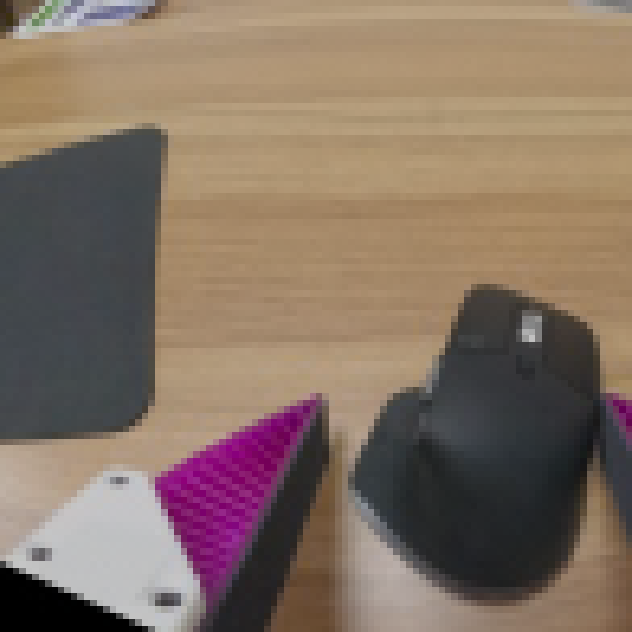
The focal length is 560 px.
Q1. I'm trying to tell which is farther from the camera, the spot at pixel <532, 390> or the spot at pixel <306, 286>. Reply in plain English.
A1. The spot at pixel <306, 286>, I'd say.

Q2. At what distance from the camera does the spot at pixel <267, 216> appear? No need to be exact. Reply in plain English.
A2. 0.29 meters from the camera.

Q3. For this image, determine the depth of the spot at pixel <499, 409>. No need to be exact. Reply in plain English.
A3. Close to 0.16 meters.

Q4. Compare the depth of the spot at pixel <622, 164> and the spot at pixel <480, 622>; which is closer to the camera? Reply in plain English.
A4. Should be the spot at pixel <480, 622>.

Q5. What depth would a depth sensor at the camera report for the spot at pixel <506, 241>? No need to be exact. Reply in plain English.
A5. Looks like 0.26 meters.

